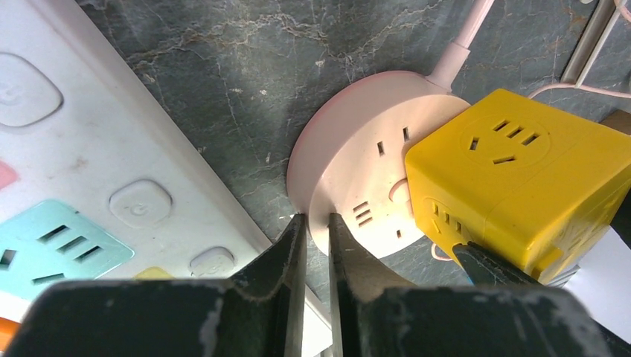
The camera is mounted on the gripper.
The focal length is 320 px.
Measure the sideways offset of the white power strip at pixel (97, 152) from the jaws. left 2.3 inches
Checking alignment with the yellow cube at pixel (520, 170): does the arm go left or right? right
